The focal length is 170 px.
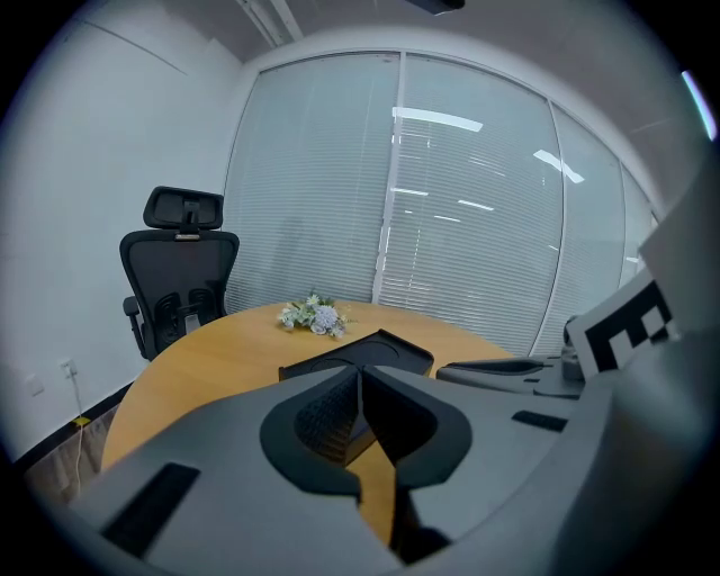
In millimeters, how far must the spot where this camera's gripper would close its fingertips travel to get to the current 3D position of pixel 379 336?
235

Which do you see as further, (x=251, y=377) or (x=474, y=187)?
(x=474, y=187)

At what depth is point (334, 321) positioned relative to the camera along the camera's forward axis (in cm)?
43.5

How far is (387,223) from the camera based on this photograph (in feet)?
2.457

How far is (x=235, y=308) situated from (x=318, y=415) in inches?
49.10

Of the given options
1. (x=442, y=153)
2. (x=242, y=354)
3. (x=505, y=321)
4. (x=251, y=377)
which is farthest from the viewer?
(x=505, y=321)

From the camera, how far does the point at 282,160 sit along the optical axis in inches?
29.69

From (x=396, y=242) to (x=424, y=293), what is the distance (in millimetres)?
277

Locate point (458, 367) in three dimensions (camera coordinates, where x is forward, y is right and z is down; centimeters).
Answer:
(13.5, 9.1, 7.3)

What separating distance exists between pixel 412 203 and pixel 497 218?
43.5 cm

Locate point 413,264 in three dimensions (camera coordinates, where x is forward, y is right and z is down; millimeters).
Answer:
(773, 252, -106)

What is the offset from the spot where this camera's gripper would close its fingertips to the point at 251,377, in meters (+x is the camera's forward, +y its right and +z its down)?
(0.140, -0.199, 0.106)

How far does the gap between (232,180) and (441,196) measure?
120.6 centimetres

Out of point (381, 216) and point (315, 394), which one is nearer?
point (315, 394)

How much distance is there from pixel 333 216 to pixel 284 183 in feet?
1.137

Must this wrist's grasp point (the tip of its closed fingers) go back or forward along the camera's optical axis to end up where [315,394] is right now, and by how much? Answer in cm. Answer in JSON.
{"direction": "back", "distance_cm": 3.9}

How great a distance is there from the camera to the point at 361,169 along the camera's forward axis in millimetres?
719

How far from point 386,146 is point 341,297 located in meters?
0.787

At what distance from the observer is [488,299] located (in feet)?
2.429

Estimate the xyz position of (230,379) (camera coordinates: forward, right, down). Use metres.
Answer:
(0.231, -0.224, 0.160)

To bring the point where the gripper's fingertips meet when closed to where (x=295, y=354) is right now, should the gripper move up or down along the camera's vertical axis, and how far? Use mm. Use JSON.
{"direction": "down", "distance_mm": 92}

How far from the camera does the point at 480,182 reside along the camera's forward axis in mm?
638

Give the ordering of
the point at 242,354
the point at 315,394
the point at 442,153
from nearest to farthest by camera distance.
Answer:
the point at 315,394 → the point at 242,354 → the point at 442,153

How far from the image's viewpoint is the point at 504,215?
648 mm

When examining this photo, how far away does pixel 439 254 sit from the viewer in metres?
0.743

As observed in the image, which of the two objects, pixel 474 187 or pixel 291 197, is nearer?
pixel 474 187

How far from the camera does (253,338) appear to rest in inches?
14.54
